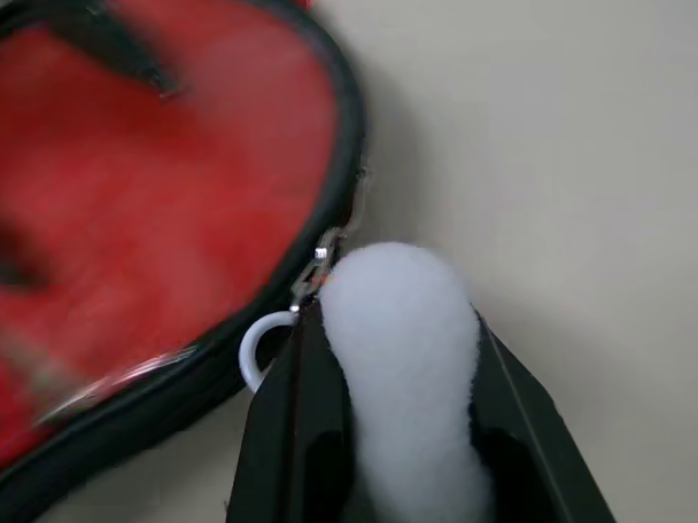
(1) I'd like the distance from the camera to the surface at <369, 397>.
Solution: 0.063 meters.
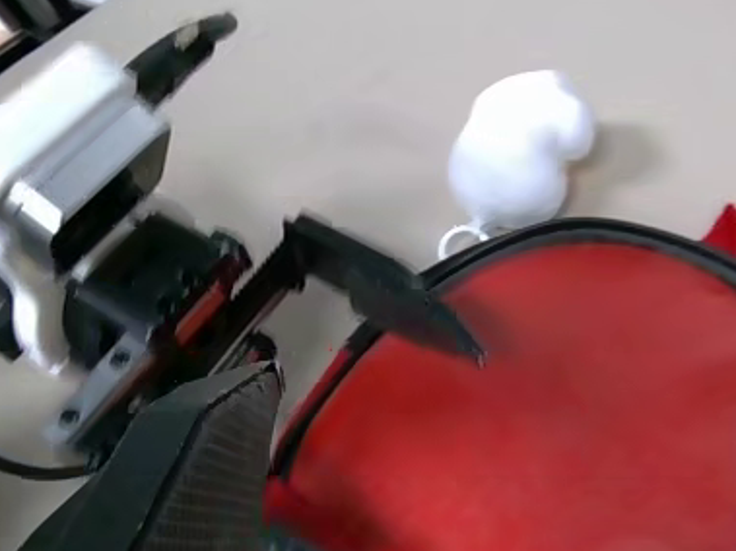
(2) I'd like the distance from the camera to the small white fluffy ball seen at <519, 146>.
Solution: 0.295 meters.
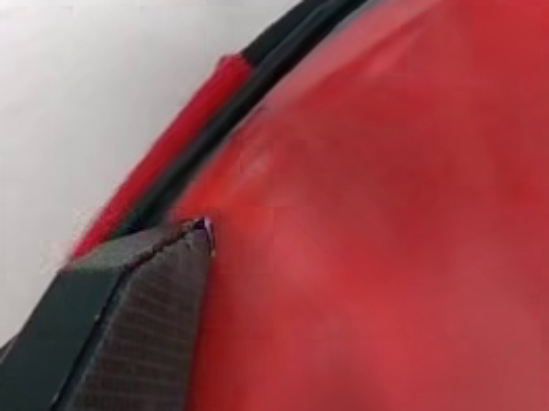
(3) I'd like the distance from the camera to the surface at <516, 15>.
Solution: 0.112 meters.
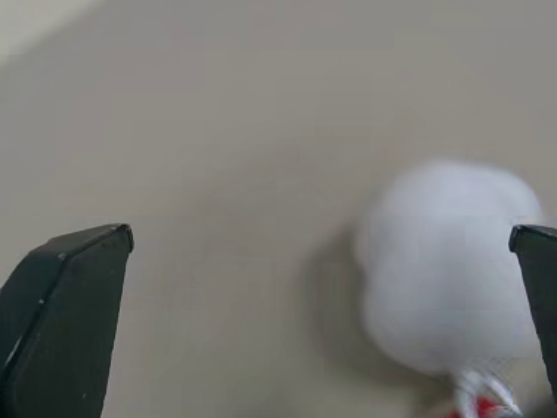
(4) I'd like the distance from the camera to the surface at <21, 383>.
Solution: 0.063 meters.
